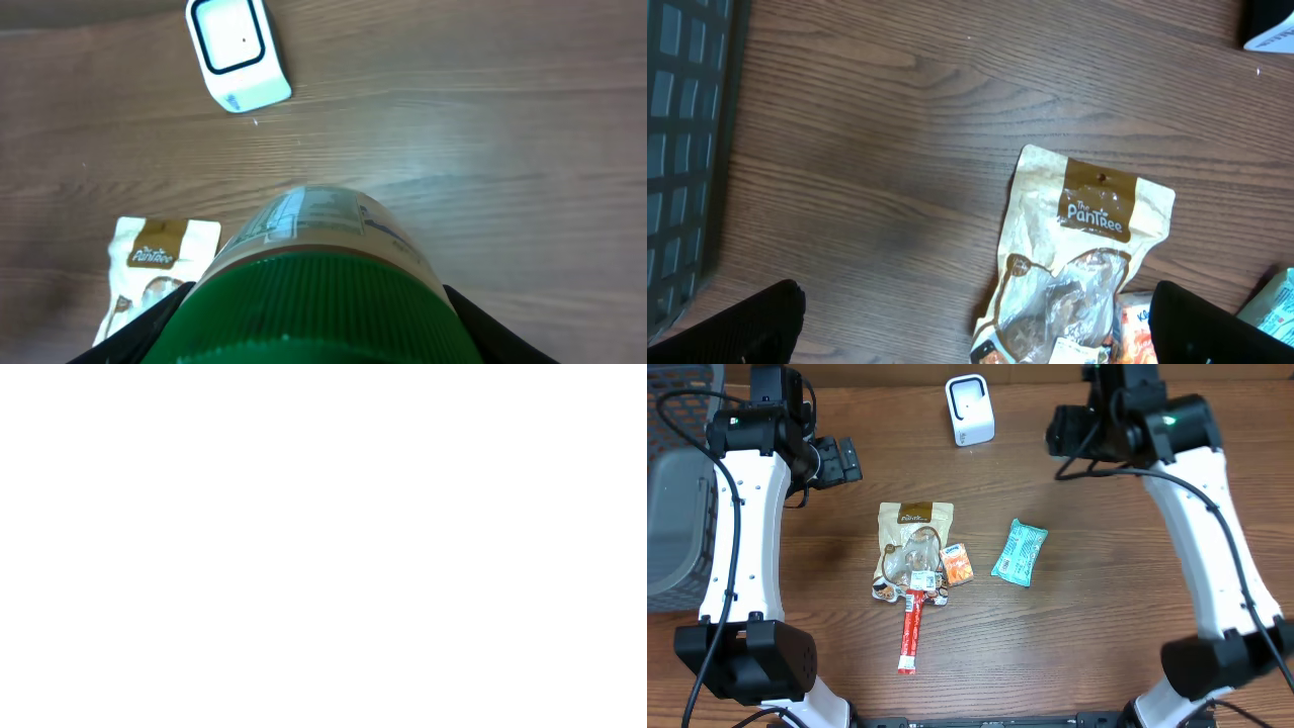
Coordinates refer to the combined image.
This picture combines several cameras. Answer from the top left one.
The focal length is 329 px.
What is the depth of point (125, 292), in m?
0.406
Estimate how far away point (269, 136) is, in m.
0.411
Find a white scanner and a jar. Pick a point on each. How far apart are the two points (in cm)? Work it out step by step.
White scanner: at (237, 51), depth ≈ 36.3 cm
Jar: at (315, 294), depth ≈ 6.1 cm
Offset in the image plane ≈ 18.9 cm
Depth offset = 36.3 − 6.1 = 30.2 cm
Distance = √(offset in the image plane² + depth offset²) = √(18.9² + 30.2²) = 35.6 cm
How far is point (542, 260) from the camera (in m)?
0.325
